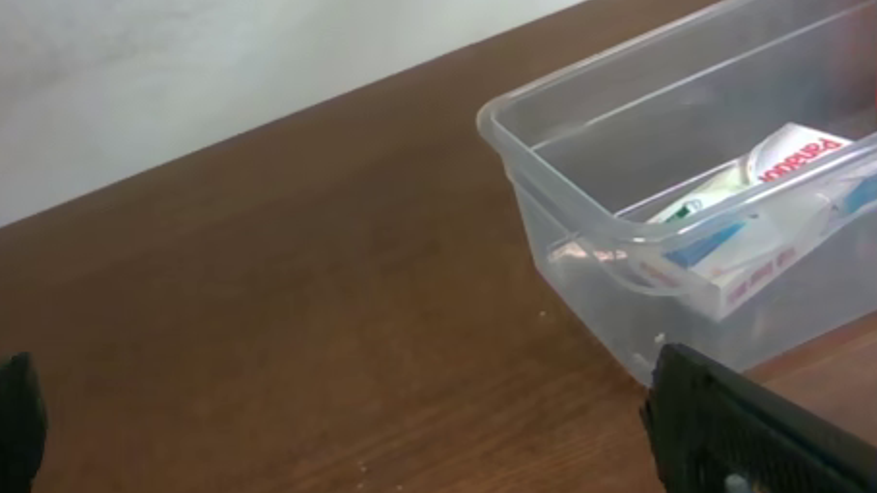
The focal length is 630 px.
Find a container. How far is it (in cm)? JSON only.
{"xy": [563, 147], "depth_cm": 33.0}
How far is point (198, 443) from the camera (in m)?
0.317
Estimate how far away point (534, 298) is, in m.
0.331
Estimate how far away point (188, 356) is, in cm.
37.6
